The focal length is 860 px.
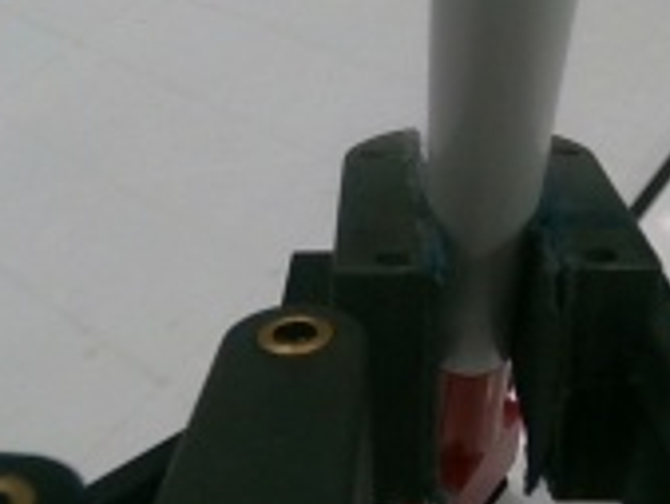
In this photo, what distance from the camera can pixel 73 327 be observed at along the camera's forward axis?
0.17 meters

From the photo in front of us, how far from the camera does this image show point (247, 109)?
0.20 m

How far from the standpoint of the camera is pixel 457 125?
0.08 m

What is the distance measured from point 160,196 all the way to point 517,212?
4.59 inches

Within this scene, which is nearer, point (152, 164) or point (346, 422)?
point (346, 422)

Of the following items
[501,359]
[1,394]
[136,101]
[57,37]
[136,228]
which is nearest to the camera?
[501,359]

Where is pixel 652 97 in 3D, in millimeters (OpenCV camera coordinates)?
(69, -34, 182)

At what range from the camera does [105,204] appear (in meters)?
0.19

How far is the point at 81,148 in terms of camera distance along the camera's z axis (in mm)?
207

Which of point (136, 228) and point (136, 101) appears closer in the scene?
point (136, 228)

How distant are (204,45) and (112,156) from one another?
1.68 inches

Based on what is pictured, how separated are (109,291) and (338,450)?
0.12 m

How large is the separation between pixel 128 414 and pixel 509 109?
101 mm

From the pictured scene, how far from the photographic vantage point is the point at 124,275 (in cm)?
17.7

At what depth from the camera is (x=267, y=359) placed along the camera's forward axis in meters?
0.07

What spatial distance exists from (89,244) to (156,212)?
0.01 m

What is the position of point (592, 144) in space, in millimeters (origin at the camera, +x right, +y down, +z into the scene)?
(54, -22, 177)

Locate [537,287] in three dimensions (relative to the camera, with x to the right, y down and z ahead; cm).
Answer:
(2.2, 0.4, 9.0)

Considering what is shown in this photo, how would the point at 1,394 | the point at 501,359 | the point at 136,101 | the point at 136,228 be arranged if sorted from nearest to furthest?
the point at 501,359
the point at 1,394
the point at 136,228
the point at 136,101

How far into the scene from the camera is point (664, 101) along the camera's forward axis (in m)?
0.18

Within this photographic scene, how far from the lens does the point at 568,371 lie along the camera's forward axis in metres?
0.08

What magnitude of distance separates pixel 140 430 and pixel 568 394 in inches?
3.57
